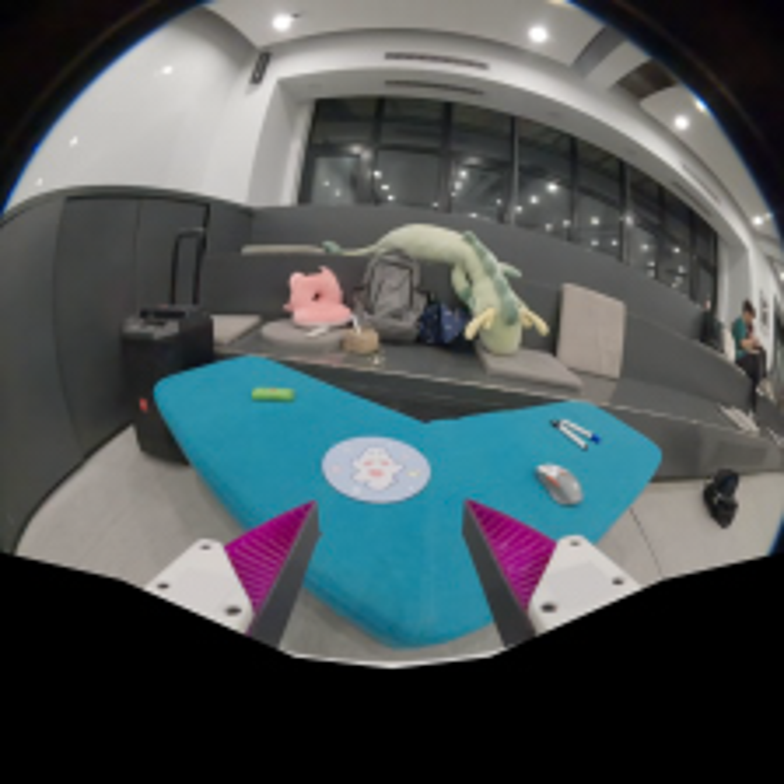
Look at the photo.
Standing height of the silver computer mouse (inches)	1.4
